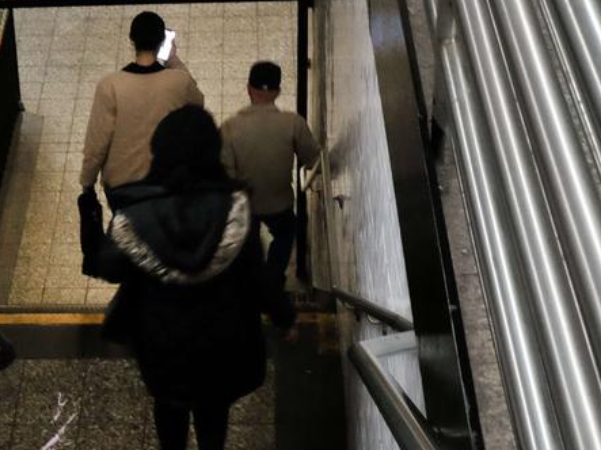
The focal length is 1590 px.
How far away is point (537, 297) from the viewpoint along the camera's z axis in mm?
1617

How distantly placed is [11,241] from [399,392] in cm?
804

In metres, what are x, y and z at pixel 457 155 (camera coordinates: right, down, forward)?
(0.22, -0.10, 2.27)

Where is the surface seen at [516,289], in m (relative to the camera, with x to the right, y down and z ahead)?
(0.25, 0.07, 1.89)

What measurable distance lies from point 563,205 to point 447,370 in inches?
35.0

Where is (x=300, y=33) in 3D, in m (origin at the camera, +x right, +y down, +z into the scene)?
(0.00, -1.12, 9.37)

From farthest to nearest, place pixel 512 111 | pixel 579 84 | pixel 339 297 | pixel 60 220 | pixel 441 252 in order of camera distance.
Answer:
pixel 60 220 → pixel 339 297 → pixel 441 252 → pixel 512 111 → pixel 579 84

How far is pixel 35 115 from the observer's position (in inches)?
460

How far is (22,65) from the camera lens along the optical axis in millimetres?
12342

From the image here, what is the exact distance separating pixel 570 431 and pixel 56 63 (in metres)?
11.2

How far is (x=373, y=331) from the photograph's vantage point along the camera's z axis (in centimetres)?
548

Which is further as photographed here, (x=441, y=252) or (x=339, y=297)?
(x=339, y=297)

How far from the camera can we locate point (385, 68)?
321cm

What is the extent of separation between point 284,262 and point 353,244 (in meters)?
0.28

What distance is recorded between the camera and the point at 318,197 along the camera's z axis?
900 centimetres

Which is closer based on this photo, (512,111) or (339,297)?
(512,111)

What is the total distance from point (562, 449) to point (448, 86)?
35.0 inches

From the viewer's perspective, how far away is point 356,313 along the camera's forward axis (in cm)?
600

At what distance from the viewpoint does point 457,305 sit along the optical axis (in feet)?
7.80

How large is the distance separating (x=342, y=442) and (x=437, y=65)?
4.56 meters

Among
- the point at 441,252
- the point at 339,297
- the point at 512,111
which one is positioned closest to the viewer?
the point at 512,111

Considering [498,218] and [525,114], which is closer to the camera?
[525,114]

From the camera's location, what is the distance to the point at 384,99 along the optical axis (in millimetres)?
3184
